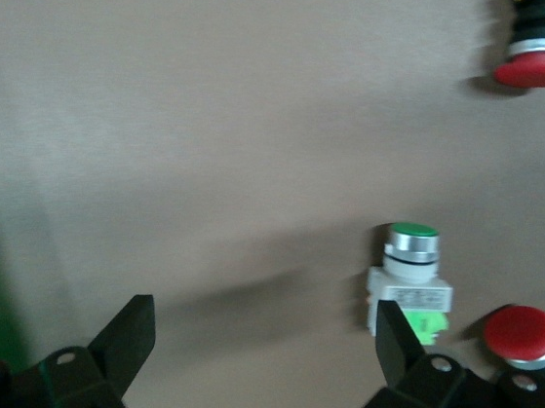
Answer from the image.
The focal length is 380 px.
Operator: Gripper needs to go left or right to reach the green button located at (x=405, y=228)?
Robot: right
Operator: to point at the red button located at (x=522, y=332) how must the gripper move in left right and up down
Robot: right by 14.2 cm; down by 2.9 cm
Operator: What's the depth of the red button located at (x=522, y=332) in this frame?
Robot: 21.2 cm
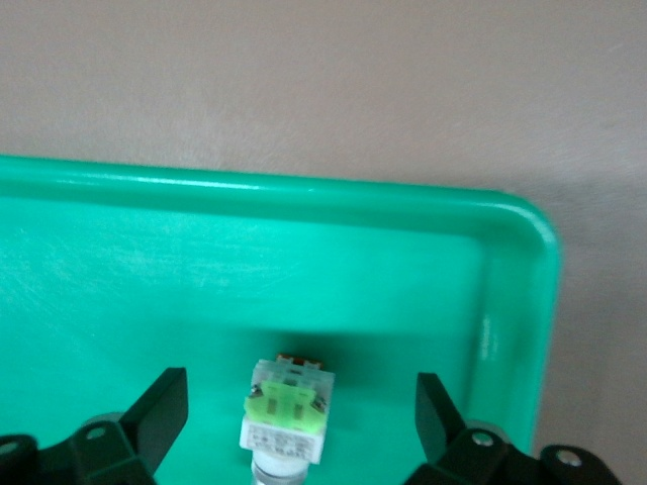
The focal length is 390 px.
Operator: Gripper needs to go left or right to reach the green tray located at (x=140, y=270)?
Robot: left
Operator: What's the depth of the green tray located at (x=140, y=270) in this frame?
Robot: 19.5 cm
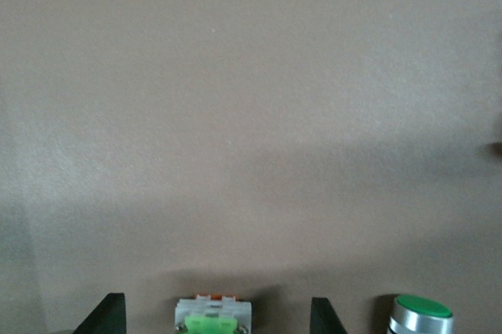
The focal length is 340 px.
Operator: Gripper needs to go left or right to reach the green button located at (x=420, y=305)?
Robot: right
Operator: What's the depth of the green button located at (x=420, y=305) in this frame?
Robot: 15.5 cm
